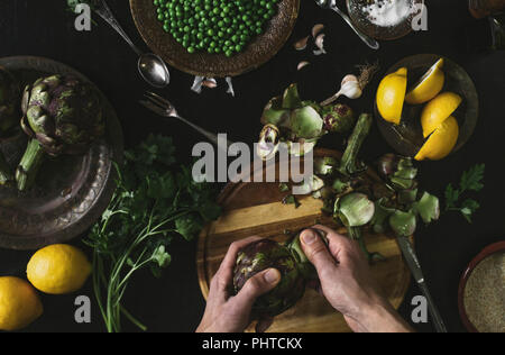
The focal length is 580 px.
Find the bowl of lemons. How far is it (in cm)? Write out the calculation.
Position in the image: (427, 107)
Opposite edges: (418, 55), (434, 160)
Size in pixels = sqrt((434 - 418)**2 + (160 - 55)**2) = 106 px
True size ~ 14.7 cm
Depth = focal length * true size / size in pixels = 580 * 14.7 / 106 = 80.4 cm
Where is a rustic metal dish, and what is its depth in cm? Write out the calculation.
Position in the image: (412, 114)
Opposite edges: (391, 145), (466, 72)
Size in pixels = sqrt((466 - 391)**2 + (145 - 72)**2) = 105 px
True size ~ 14.8 cm
Depth = focal length * true size / size in pixels = 580 * 14.8 / 105 = 81.8 cm
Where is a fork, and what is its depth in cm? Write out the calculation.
Position in the image: (173, 112)
Opposite edges: (144, 96), (228, 146)
Size in pixels = sqrt((228 - 144)**2 + (146 - 96)**2) = 98 px
True size ~ 13.9 cm
Depth = focal length * true size / size in pixels = 580 * 13.9 / 98 = 82.3 cm
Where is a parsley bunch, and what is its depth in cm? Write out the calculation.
Position in the image: (145, 222)
Opposite edges: (107, 328), (172, 144)
Size in pixels = sqrt((172 - 107)**2 + (328 - 144)**2) = 195 px
True size ~ 26.3 cm
Depth = focal length * true size / size in pixels = 580 * 26.3 / 195 = 78.2 cm
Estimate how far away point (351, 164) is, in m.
0.812
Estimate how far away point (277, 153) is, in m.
0.822
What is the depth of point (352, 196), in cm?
79.3
